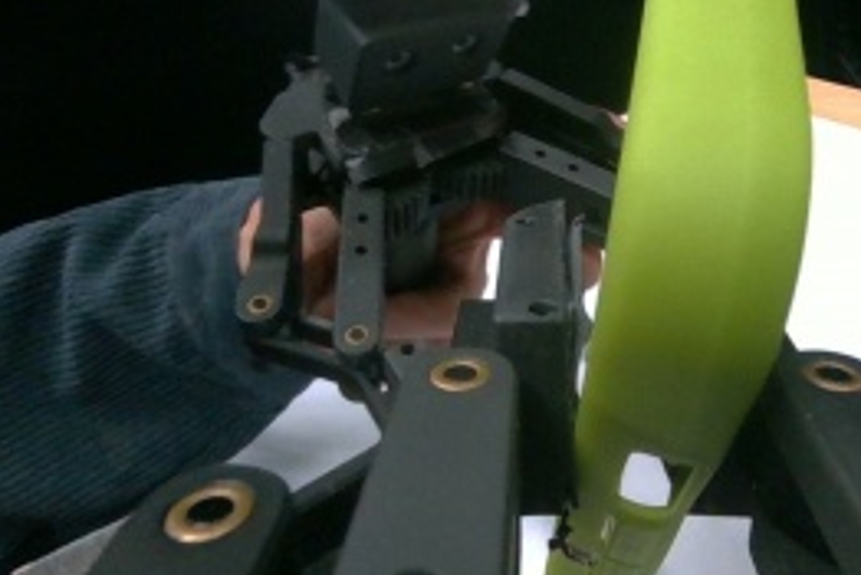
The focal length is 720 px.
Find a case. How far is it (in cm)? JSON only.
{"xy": [708, 142], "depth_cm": 5.9}
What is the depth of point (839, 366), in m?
0.07
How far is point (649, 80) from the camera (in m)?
0.06
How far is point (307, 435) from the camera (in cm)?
39.3
